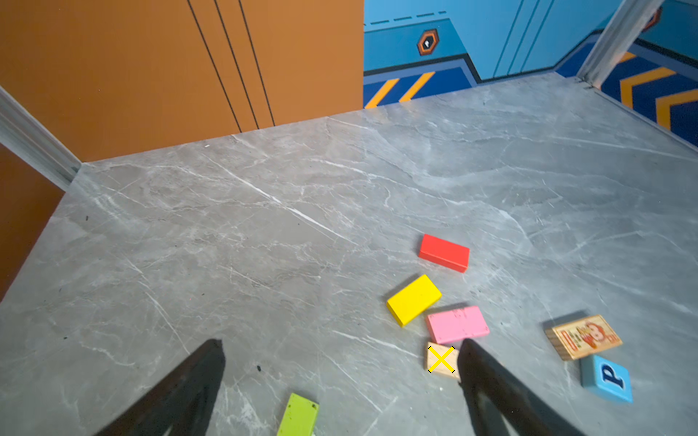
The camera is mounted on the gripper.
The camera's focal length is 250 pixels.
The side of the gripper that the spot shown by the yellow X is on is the right.
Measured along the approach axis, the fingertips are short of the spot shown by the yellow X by 103 mm.
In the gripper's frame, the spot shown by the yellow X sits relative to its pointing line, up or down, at 155 mm down.
